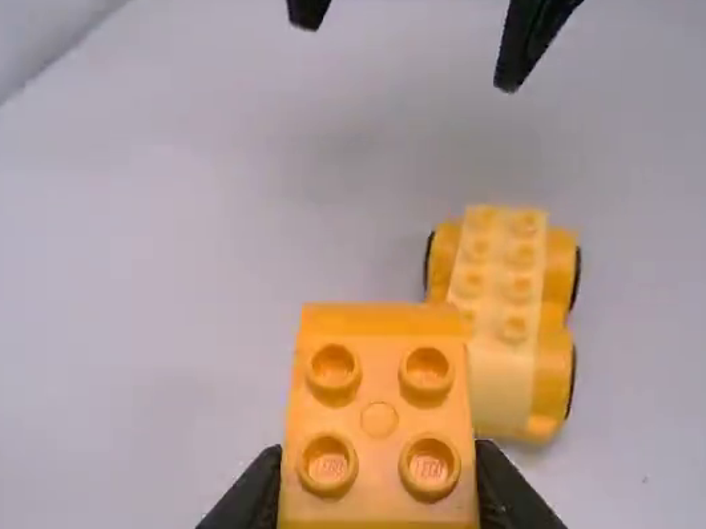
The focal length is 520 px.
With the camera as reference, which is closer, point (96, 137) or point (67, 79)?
point (96, 137)

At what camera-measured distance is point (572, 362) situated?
0.558ft

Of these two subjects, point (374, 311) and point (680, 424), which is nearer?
point (374, 311)

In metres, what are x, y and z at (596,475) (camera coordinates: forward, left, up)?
(0.170, -0.083, -0.072)

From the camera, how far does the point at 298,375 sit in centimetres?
9.2

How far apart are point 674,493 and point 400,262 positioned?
141mm

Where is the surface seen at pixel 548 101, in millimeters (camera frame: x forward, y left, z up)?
(314, -119, 99)

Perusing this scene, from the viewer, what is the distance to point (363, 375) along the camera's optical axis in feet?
0.300

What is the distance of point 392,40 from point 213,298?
9.90 inches

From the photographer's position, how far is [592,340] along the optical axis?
204 millimetres

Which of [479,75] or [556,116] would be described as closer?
[556,116]

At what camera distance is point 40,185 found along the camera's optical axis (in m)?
0.334

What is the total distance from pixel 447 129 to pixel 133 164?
0.196 m

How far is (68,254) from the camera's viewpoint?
0.287 metres

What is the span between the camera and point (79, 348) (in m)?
0.242

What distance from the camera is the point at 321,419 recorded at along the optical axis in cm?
8.7

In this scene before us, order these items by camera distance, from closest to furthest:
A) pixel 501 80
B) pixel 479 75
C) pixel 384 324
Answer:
pixel 384 324, pixel 501 80, pixel 479 75

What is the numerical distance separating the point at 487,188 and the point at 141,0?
43.0 cm

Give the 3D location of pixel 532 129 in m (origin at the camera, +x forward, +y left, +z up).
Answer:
(0.298, -0.104, 0.078)

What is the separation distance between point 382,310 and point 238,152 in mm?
249

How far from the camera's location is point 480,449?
85mm

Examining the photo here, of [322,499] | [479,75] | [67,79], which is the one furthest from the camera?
[67,79]

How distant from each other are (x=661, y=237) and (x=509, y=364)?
0.416 ft
